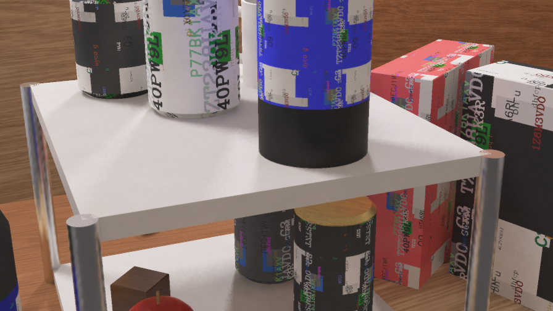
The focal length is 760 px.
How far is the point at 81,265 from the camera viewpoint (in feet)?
1.384

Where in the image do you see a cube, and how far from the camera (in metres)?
(137, 287), 0.650 metres

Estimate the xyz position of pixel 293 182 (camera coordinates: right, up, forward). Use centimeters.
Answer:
(1.1, -1.7, 47.1)

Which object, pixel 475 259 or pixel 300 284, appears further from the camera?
pixel 300 284

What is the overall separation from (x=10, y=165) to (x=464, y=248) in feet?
2.543

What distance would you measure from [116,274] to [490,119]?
387 millimetres

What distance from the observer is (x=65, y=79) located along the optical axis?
122.2cm

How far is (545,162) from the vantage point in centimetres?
66.2

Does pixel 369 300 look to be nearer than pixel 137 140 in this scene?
No

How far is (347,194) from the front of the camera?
0.484 meters

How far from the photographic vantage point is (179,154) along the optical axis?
20.49 inches

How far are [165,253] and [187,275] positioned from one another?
0.053 metres

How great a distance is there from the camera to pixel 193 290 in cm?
71.6

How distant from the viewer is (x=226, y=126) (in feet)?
1.894

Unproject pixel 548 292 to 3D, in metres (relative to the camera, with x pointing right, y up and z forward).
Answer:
(0.248, -0.124, 0.690)

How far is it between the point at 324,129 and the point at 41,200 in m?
0.359

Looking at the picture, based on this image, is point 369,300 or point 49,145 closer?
point 49,145

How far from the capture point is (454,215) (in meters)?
0.752
